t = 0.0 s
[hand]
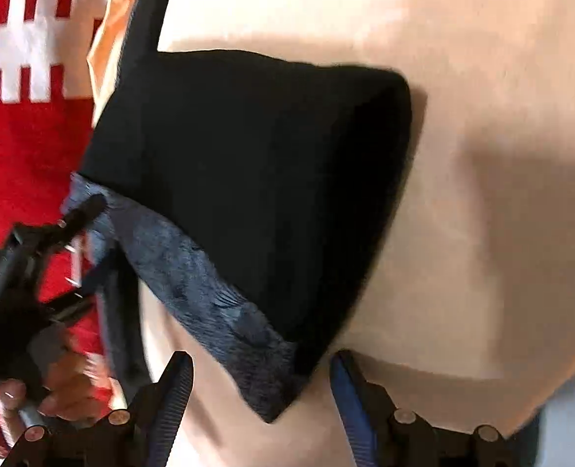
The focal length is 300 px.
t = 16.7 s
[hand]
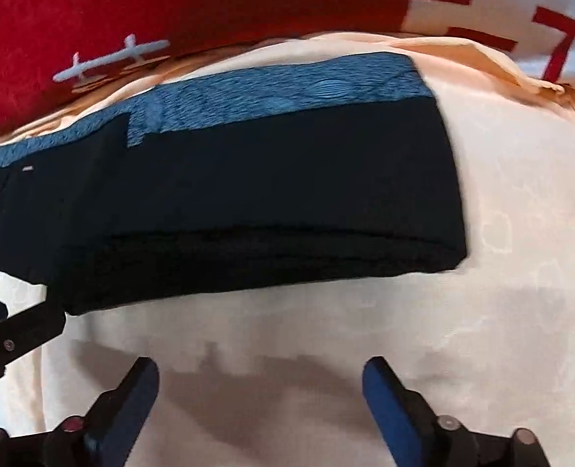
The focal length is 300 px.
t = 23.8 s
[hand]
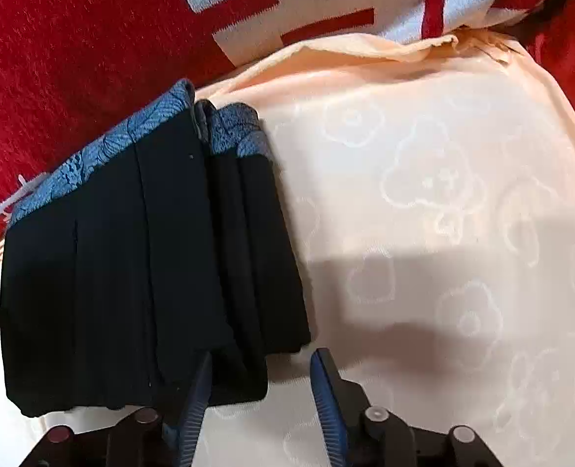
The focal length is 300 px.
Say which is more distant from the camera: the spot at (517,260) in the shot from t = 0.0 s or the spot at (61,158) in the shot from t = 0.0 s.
The spot at (61,158) in the shot from t = 0.0 s

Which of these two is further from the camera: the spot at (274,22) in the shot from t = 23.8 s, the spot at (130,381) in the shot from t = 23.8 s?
The spot at (274,22) in the shot from t = 23.8 s

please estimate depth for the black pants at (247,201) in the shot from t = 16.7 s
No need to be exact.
Approximately 18 cm

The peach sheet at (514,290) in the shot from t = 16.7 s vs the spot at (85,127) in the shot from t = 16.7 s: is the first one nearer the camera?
Yes

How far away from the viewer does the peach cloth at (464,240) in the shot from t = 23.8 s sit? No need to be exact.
Approximately 16 cm

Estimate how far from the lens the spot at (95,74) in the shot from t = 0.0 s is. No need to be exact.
Approximately 25 cm

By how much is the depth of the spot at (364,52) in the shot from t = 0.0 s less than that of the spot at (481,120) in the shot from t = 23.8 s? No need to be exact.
9 cm

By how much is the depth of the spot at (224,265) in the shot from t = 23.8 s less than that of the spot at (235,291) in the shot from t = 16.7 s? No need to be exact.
5 cm

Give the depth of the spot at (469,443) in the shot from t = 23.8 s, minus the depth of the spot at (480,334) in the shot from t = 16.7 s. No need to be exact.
-10 cm

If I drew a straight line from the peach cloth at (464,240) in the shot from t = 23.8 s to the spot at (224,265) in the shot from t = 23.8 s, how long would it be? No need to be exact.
Approximately 14 cm

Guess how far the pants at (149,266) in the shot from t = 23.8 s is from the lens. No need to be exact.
Approximately 15 cm

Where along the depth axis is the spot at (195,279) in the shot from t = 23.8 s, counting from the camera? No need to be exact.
Approximately 14 cm

